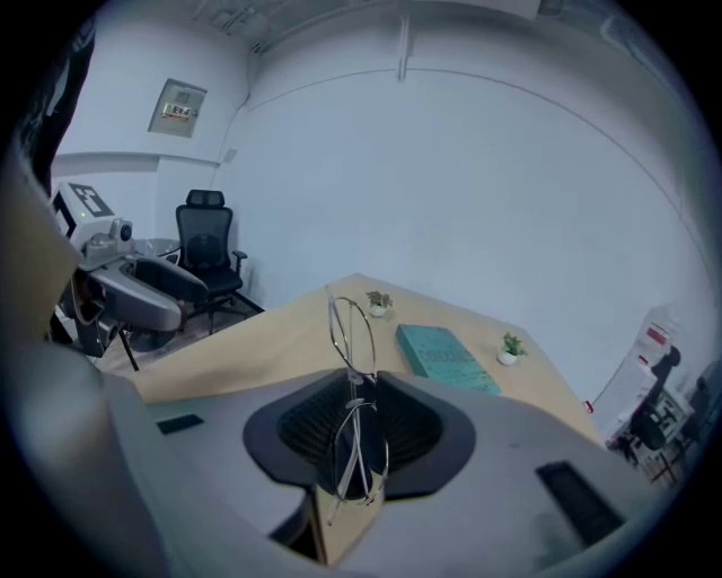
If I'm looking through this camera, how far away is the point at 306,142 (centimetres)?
About 100.8 centimetres.
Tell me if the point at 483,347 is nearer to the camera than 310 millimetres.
No
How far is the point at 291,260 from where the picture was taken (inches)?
It's about 50.3 inches away.
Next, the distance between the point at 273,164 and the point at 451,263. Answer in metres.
approx 1.566 metres
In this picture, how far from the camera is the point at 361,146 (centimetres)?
It's about 87.4 centimetres away.
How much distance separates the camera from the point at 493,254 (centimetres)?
The point at 493,254 sits about 74.6 centimetres away.
